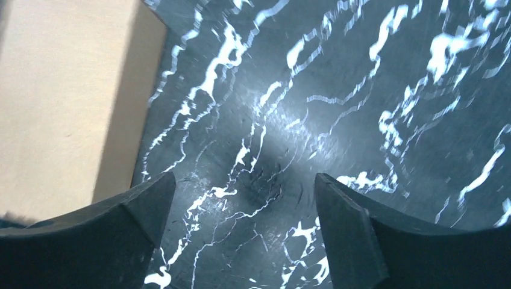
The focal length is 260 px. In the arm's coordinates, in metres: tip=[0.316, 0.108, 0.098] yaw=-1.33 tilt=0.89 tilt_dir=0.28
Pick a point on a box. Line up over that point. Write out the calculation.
Box: at (82, 46)
Going straight down, the gripper lands at: (250, 168)
Error right in the picture ≈ -0.118 m
Error up in the picture ≈ 0.091 m
Picture right, in the arm's axes = (cos(yaw), sin(yaw)) = (cos(-1.33), sin(-1.33)) = (0.238, -0.971)
Picture up, in the arm's axes = (-sin(yaw), cos(yaw)) = (0.971, 0.238)
Move = error right × picture right + error up × picture up = -0.118 × (0.238, -0.971) + 0.091 × (0.971, 0.238) = (0.060, 0.136) m
Target = tip + move = (0.316, 0.108) + (0.060, 0.136) = (0.376, 0.244) m
Distance to move = √(0.060² + 0.136²) = 0.149 m
Lined up before moving (within 0.02 m)? 0.149 ≥ 0.02, so no
